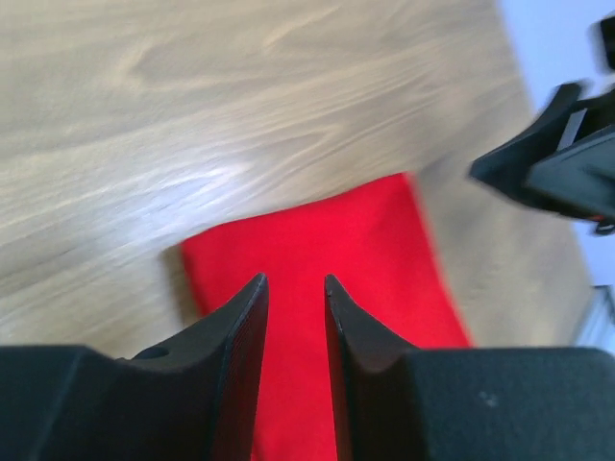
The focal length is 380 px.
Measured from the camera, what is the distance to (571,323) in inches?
21.44

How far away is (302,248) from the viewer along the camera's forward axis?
24.9 centimetres

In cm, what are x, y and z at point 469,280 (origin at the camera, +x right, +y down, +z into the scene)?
(16.7, 4.8, 39.2)

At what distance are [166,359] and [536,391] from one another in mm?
59

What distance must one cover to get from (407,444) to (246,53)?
0.885 feet

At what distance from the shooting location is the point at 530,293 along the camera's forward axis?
476 mm

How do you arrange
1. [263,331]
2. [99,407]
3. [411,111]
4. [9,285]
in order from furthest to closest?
[411,111] → [9,285] → [263,331] → [99,407]

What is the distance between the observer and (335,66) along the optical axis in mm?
311

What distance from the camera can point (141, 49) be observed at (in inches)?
8.44

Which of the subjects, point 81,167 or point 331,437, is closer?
point 81,167

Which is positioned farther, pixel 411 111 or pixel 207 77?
pixel 411 111

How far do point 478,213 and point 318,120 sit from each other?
9.11 inches

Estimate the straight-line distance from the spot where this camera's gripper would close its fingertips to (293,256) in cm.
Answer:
9.4

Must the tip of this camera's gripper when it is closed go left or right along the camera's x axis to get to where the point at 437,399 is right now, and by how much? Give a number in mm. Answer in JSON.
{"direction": "right", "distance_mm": 17}

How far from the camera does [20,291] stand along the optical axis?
0.551ft

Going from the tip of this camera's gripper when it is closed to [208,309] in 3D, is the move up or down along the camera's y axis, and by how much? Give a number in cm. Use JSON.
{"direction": "down", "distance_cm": 2.2}

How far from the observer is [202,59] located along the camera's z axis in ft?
0.777

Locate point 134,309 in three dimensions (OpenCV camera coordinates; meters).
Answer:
(-0.092, 0.039, 0.195)

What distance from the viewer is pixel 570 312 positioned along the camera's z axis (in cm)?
54.7

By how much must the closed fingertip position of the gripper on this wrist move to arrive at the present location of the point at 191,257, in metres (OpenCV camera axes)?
(-0.058, -0.006, 0.054)

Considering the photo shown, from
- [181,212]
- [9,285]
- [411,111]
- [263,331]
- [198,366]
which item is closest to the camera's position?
[198,366]

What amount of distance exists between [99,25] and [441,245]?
1.050 ft

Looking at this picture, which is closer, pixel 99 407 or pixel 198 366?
pixel 99 407

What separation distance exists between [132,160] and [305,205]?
0.371 ft

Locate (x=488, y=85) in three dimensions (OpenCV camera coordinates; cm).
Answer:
(22.9, -19.1, 47.8)

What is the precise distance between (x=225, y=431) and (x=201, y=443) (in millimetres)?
13

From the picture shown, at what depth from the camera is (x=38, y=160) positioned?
0.178 meters
